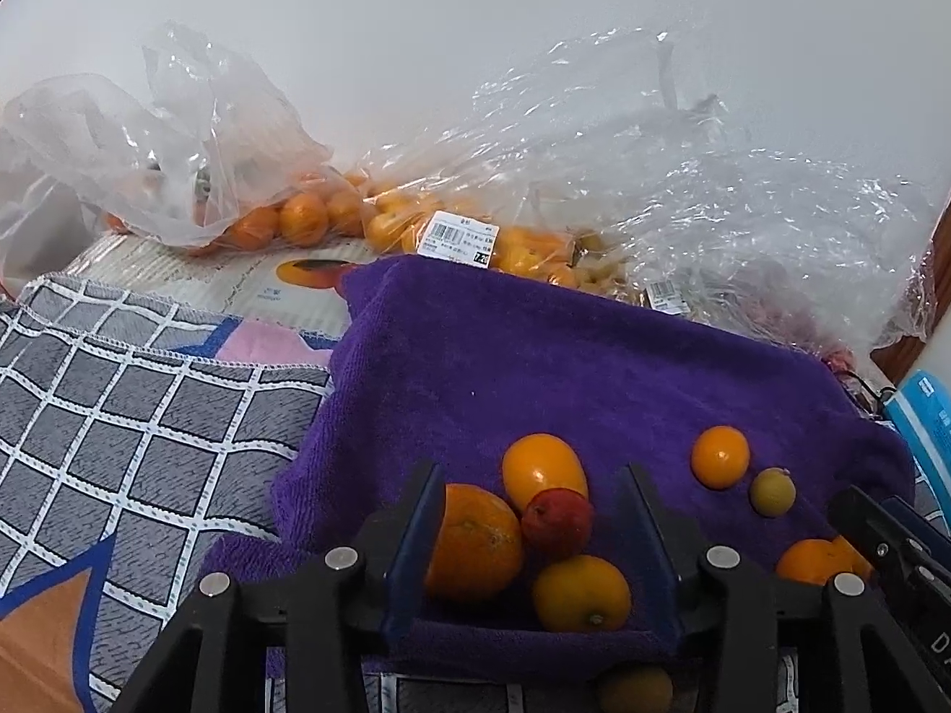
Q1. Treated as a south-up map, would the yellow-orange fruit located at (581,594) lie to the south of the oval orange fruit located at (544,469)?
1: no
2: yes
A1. 1

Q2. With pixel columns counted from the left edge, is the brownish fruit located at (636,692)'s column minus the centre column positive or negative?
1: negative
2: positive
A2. 2

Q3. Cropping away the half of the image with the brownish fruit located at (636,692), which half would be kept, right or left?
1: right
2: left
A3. 2

